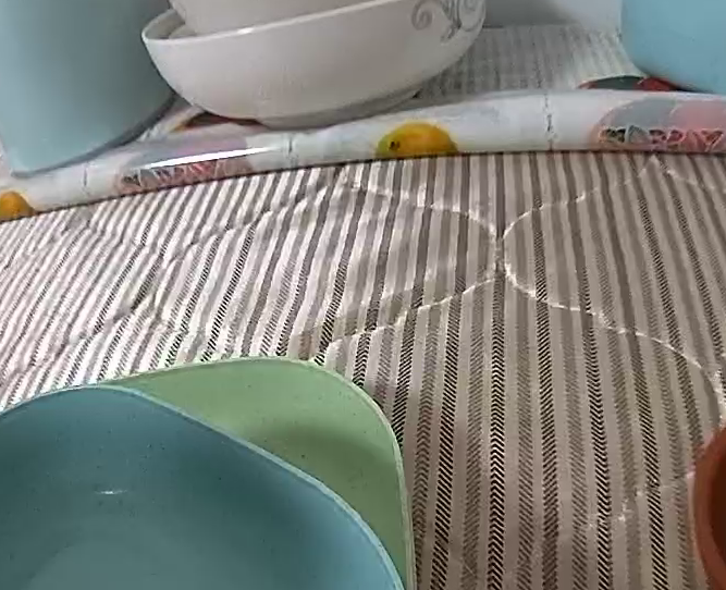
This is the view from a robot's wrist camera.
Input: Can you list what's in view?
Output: There are blue and green dishes, white bowls, light blue containers at the top corners, part of a reddish-brown object, a printed mat or tray with a raised edge, and striped quilted fabric.
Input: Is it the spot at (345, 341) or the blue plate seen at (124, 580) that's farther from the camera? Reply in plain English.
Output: The spot at (345, 341) sits farther back.
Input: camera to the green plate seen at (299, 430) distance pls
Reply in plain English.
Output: 186 millimeters from the camera.
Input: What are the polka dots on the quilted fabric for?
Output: The quilted fabric has stripes, not polka dots.
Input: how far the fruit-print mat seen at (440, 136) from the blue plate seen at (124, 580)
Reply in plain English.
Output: Just about 240 millimeters.
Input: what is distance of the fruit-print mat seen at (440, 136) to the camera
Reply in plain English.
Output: Looks like 312 millimeters.
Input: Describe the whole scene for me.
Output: A blue dish overlaps a green one at the lower left, on a striped quilted cloth with wavy stitching. Behind them, a white bowl with a grey swirl design and light blue containers sit beyond a raised edge with a colourful print. Part of a reddish-brown rounded object shows at the right.
